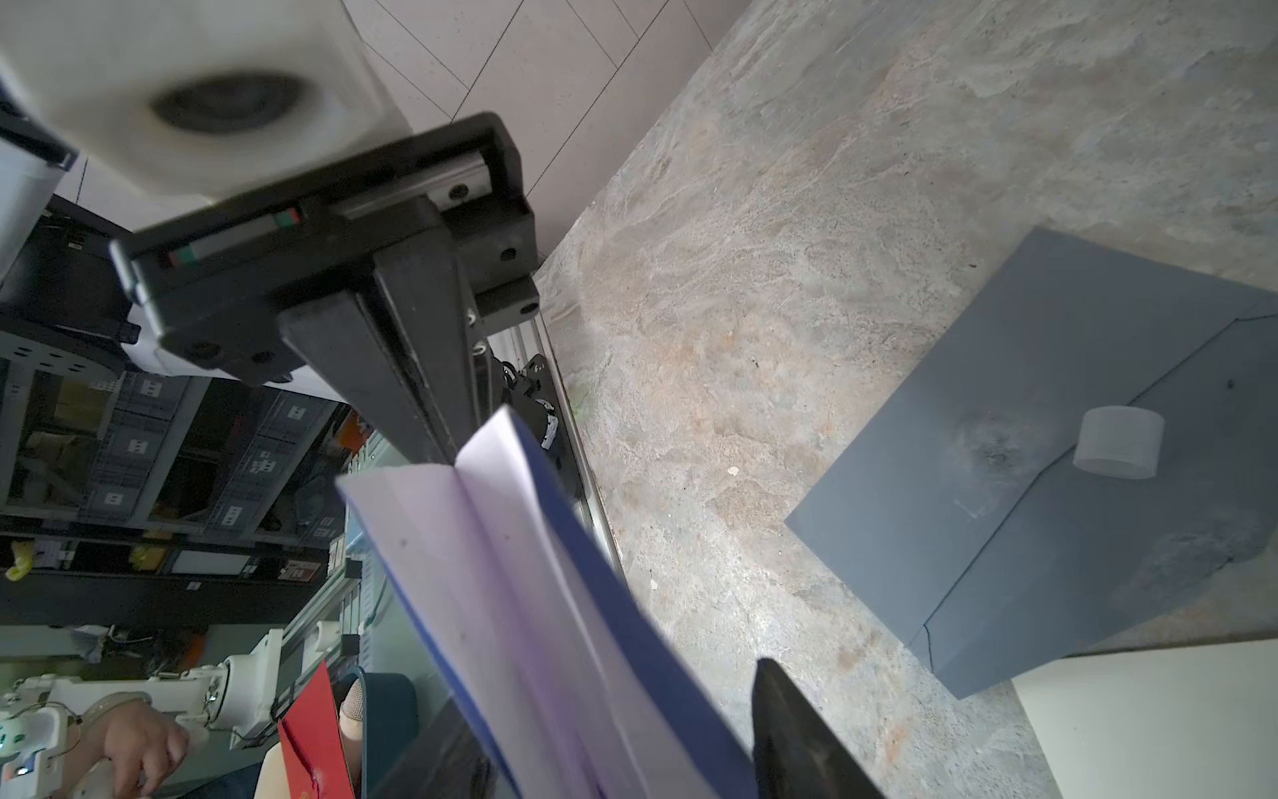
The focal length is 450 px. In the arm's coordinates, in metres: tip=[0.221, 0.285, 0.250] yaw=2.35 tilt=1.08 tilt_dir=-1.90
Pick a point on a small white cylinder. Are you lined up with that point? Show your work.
Small white cylinder: at (1119, 451)
Where the gripper would land, going straight down: (870, 666)
Gap right in the picture ≈ 0.132 m
Gap up in the picture ≈ 0.088 m
Picture right, in the arm's axes = (cos(yaw), sin(yaw)) = (cos(2.35), sin(2.35)) = (-0.703, 0.711)
Picture up, in the arm's axes = (-sin(yaw), cos(yaw)) = (-0.711, -0.703)
Move = gap right × picture right + gap up × picture up = 0.132 × (-0.703, 0.711) + 0.088 × (-0.711, -0.703) = (-0.155, 0.032) m
Target = tip + move = (0.221, 0.285) + (-0.155, 0.032) = (0.066, 0.317) m
Distance to move = √((-0.155)² + 0.032²) = 0.158 m
Lined up (within 0.02 m)? 0.158 ≥ 0.02, so no
